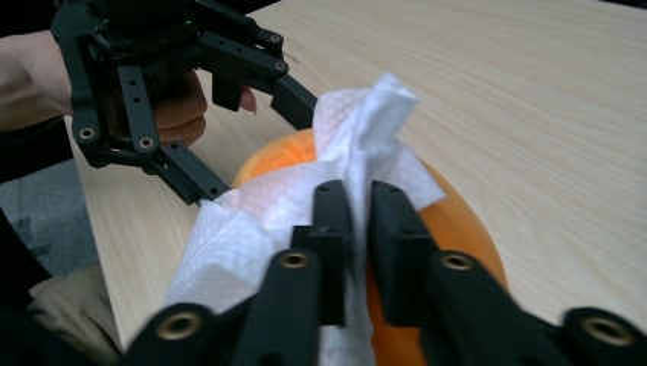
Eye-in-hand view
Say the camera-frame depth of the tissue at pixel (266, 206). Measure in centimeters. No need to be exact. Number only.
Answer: 9
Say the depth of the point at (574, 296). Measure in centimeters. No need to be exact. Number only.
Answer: 18
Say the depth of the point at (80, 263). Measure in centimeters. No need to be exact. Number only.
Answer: 105
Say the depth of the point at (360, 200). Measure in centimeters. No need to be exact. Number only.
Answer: 9
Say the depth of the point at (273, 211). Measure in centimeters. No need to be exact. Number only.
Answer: 9
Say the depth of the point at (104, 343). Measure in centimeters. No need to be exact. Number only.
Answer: 30
